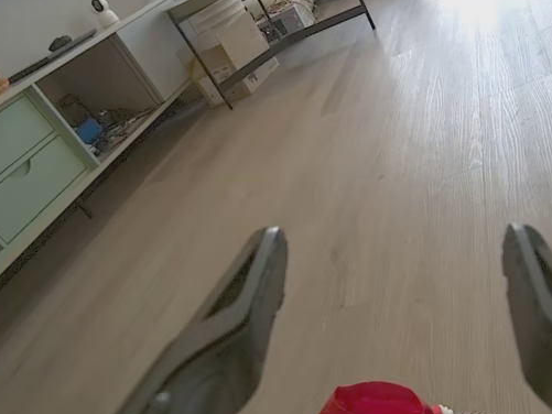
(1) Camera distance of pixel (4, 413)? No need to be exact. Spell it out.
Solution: One hundred thirty-six centimetres
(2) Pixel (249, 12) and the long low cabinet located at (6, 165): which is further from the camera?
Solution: Pixel (249, 12)
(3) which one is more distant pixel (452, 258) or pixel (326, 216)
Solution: Pixel (326, 216)
